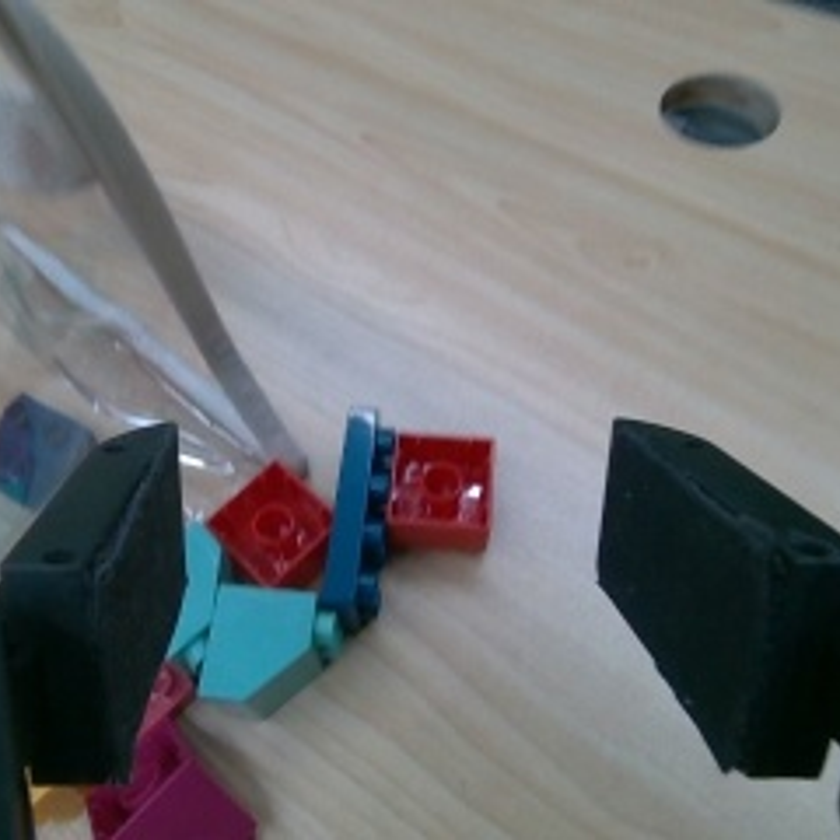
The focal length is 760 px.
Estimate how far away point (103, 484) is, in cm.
8.5
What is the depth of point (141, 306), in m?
0.314
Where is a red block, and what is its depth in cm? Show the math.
Pixel: (271, 526)
Opposite edges: (239, 572), (313, 498)
Apparent span = √((313 - 239)² + (572 - 498)²) = 105 px
True span ≈ 3.3 cm
Depth = focal length × true span / apparent span = 760 × 3.3 / 105 = 23.9 cm
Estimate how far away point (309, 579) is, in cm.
23.9
